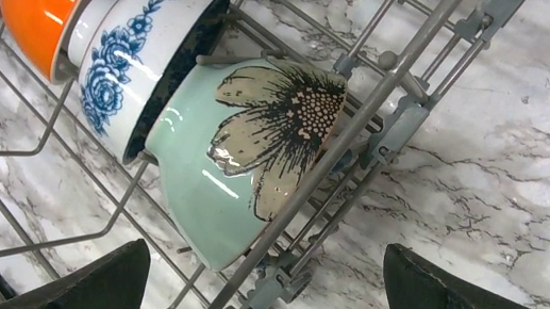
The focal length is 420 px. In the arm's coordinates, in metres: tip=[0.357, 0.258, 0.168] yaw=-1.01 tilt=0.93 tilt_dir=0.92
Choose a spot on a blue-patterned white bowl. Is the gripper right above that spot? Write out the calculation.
Blue-patterned white bowl: at (152, 33)
Where the gripper would land: (263, 253)
Gap right in the picture ≈ -0.070 m
Gap up in the picture ≈ 0.098 m
Picture right, in the arm's axes = (cos(yaw), sin(yaw)) = (cos(-1.01), sin(-1.01)) = (0.532, -0.847)
Picture up, in the arm's axes = (-sin(yaw), cos(yaw)) = (0.847, 0.532)
Move = gap right · picture right + gap up · picture up = -0.070 · (0.532, -0.847) + 0.098 · (0.847, 0.532) = (0.046, 0.111) m
Target = tip + move = (0.357, 0.258) + (0.046, 0.111) = (0.403, 0.369) m
Distance to move = √(0.046² + 0.111²) = 0.120 m
Lined up (within 0.02 m)? 0.120 ≥ 0.02, so no
